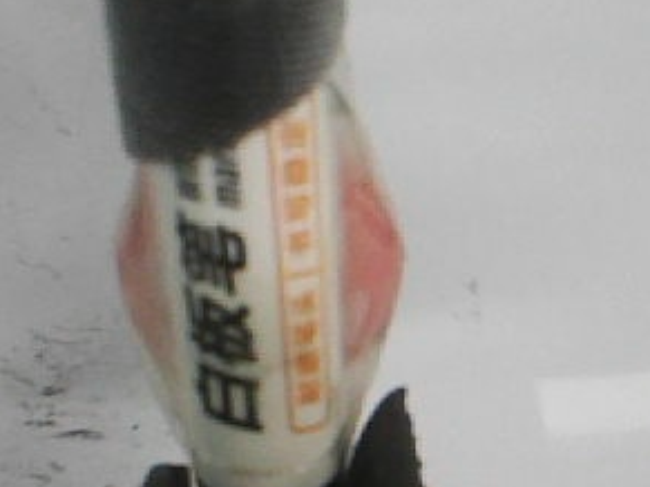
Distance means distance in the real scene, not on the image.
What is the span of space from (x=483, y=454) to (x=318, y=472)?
4.04 inches

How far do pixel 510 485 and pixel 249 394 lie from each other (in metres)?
0.12

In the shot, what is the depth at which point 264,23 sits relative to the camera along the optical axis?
0.09m

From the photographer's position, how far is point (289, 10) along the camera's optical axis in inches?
3.64

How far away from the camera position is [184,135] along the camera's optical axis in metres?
0.10

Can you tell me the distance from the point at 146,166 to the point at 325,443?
33mm

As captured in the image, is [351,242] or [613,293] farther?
[613,293]

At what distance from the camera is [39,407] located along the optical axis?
7.55 inches

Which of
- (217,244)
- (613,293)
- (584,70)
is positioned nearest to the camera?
(217,244)

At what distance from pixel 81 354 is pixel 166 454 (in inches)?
1.06

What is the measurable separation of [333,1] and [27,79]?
7.8 cm

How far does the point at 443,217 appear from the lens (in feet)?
0.59

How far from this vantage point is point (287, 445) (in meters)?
0.11

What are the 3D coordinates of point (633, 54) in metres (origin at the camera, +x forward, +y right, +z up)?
(0.169, 0.046, 0.028)

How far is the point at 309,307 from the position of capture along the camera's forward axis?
103 mm

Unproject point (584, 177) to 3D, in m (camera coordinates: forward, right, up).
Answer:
(0.179, 0.042, 0.010)

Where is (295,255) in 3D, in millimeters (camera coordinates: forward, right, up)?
(101, -3, -1)

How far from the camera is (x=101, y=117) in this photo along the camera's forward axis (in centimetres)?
16.6

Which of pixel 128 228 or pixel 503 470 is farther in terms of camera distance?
pixel 503 470

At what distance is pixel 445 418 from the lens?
0.20 meters

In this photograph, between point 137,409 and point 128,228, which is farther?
point 137,409

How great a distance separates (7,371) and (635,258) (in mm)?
109

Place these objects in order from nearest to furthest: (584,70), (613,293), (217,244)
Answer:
(217,244) < (584,70) < (613,293)
